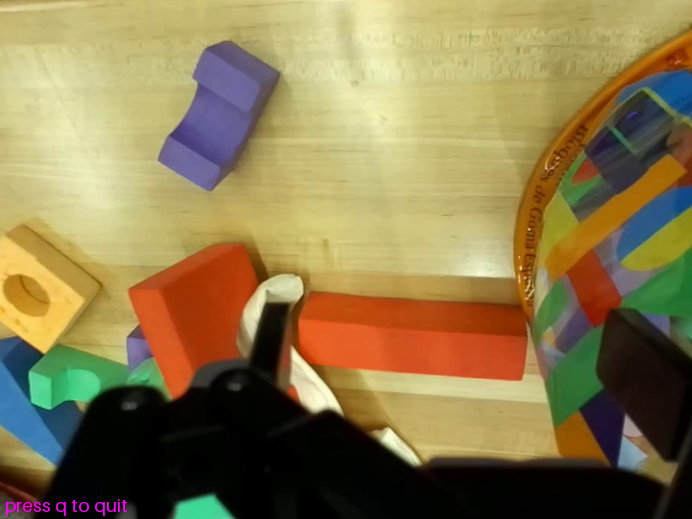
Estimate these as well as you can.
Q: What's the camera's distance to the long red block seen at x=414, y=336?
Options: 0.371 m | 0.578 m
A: 0.371 m
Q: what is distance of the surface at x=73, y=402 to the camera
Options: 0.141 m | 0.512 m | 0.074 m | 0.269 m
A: 0.512 m
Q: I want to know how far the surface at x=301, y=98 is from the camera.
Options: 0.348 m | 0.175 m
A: 0.348 m
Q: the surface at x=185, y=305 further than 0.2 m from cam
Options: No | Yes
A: Yes
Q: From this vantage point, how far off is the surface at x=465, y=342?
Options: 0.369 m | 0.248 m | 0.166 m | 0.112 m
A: 0.369 m
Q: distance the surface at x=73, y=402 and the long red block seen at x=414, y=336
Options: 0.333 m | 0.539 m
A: 0.333 m
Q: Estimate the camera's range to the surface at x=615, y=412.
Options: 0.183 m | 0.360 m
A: 0.183 m
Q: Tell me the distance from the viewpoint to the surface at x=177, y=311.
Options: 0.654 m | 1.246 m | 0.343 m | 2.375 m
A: 0.343 m
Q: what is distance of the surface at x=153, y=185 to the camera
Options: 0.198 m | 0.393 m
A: 0.393 m
